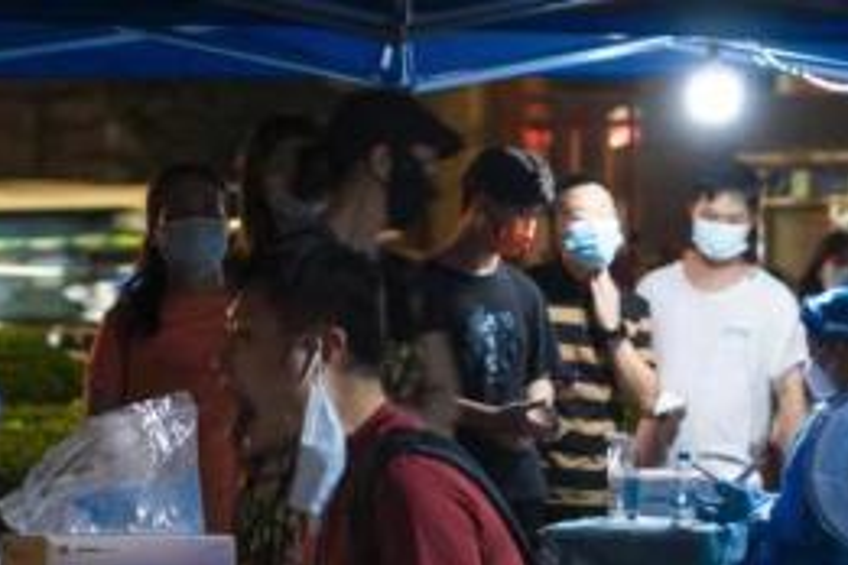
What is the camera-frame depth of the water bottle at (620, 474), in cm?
1200.0
